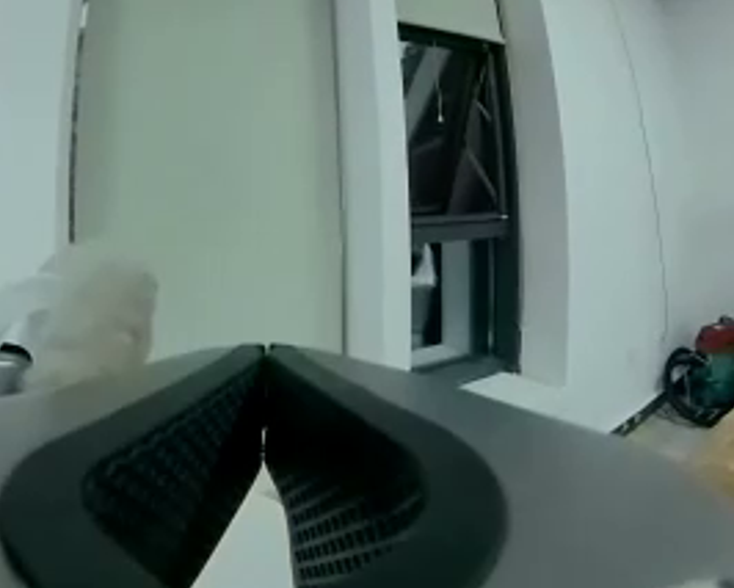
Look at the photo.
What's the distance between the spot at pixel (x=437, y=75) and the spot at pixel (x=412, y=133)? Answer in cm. 29.0
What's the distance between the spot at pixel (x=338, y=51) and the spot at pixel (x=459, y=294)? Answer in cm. 137.0
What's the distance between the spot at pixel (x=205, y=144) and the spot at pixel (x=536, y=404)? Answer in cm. 153.9
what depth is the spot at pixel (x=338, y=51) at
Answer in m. 1.175
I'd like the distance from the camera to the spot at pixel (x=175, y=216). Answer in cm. 103.9
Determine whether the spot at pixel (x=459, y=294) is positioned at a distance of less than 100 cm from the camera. no
